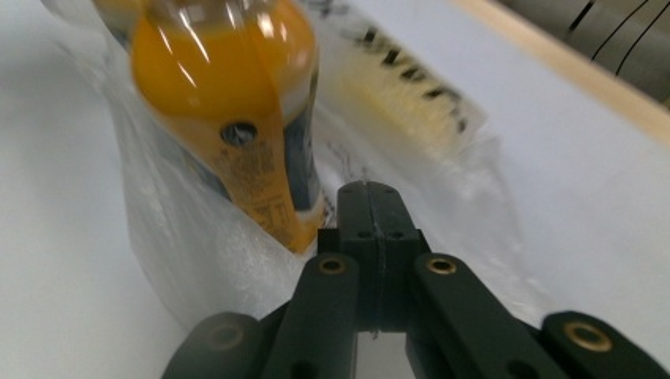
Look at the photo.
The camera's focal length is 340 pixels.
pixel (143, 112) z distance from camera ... 25 cm.
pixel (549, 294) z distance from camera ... 19 cm.
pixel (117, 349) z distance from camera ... 17 cm.
